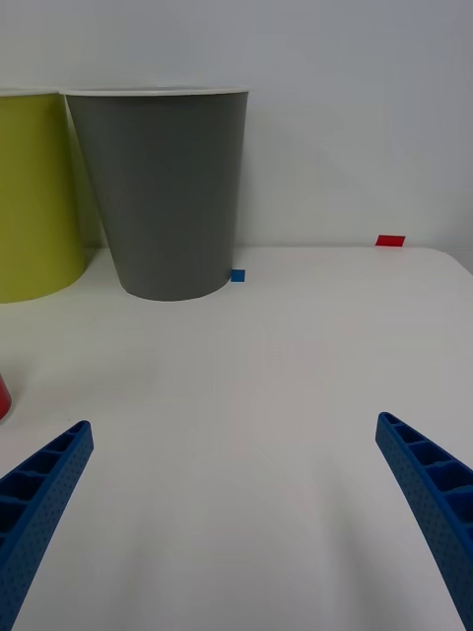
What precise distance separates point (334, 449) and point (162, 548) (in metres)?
0.142

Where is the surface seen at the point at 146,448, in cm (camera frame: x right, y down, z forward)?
(-6.6, 10.0, 29.8)

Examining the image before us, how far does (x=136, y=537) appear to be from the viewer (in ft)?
0.787

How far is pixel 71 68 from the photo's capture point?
0.500 metres

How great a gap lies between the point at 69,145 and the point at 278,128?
0.277m

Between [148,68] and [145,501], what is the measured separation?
0.511 metres

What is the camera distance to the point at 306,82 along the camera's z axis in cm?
50.2

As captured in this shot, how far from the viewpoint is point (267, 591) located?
215 mm

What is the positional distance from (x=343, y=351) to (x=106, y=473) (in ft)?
0.821

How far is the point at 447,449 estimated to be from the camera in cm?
29.5

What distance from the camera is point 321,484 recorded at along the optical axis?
270 millimetres

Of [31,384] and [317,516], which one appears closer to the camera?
[317,516]

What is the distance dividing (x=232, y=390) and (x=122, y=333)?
0.151 m

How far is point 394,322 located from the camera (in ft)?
1.456

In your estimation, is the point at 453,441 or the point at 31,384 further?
the point at 31,384

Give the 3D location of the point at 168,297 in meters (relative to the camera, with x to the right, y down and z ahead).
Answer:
(-0.080, -0.026, 0.483)

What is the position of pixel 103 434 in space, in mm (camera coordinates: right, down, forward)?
(-103, 93, 309)

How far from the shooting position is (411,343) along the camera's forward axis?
0.408m

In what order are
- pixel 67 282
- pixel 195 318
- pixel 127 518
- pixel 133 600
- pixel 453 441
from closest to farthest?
pixel 133 600 → pixel 127 518 → pixel 453 441 → pixel 195 318 → pixel 67 282

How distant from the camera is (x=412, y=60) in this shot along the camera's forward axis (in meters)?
0.485

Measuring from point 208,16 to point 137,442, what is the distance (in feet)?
1.630

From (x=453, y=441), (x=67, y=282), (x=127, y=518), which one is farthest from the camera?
(x=67, y=282)

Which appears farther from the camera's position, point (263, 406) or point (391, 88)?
point (391, 88)
